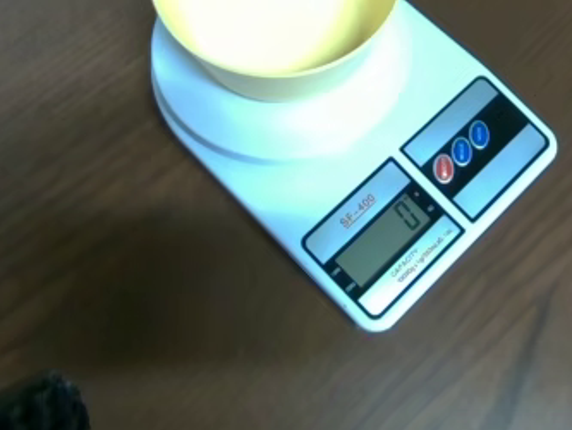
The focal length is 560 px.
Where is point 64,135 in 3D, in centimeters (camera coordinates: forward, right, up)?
(33.8, -12.7, 4.6)

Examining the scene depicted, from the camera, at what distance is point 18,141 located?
33.9 cm

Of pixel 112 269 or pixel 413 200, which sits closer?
pixel 413 200

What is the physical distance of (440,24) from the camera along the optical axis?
34.1 centimetres

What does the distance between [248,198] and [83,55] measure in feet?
0.495

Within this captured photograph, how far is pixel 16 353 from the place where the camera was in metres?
0.299

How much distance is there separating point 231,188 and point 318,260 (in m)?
0.060

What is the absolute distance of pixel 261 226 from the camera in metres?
0.309

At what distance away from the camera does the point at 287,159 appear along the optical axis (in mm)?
288

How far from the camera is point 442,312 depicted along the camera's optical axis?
28.5cm

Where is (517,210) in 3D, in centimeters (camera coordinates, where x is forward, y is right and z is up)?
(29.9, 12.9, 0.2)

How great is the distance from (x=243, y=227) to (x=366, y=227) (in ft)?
0.228

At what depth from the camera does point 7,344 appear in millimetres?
301

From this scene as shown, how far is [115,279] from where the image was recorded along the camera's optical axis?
30.7 centimetres

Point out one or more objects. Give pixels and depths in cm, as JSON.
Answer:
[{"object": "platform", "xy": [198, 114], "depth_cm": 29.5}]

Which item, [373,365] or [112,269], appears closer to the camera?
[373,365]

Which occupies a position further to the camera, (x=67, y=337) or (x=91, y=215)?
(x=91, y=215)

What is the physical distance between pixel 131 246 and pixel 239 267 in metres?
0.060
